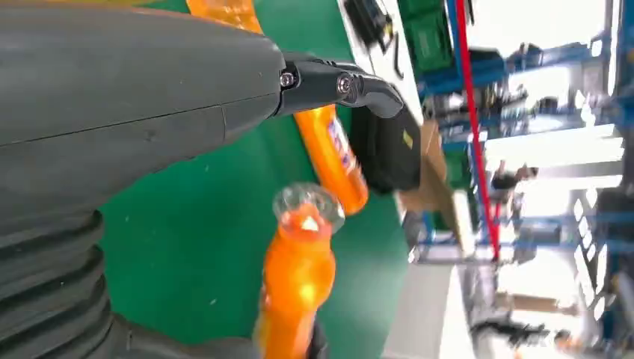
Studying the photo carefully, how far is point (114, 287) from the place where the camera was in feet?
0.957

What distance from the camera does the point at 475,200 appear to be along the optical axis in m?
2.917

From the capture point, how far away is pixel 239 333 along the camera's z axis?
15.99 inches
